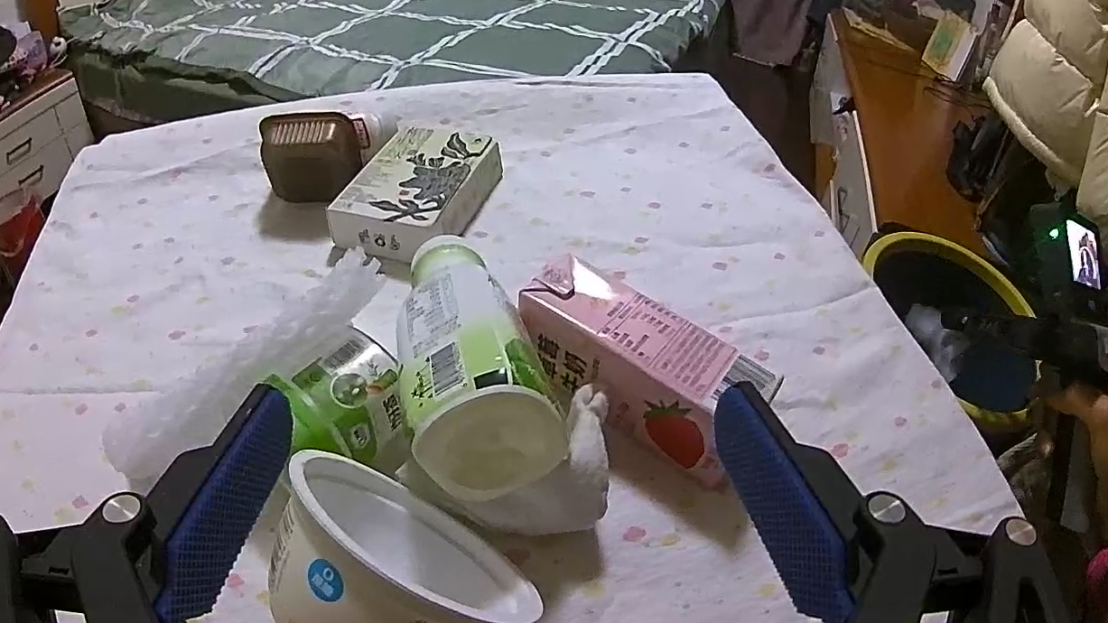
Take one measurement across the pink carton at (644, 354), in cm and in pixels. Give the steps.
True size ~ 5.1 cm
Edge pixels: (610, 407), (672, 311)
Apparent size = sqrt((672 - 610)**2 + (407 - 311)**2) = 114 px
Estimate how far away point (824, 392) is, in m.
0.259
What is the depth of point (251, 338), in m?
0.206
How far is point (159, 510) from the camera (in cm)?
6.8
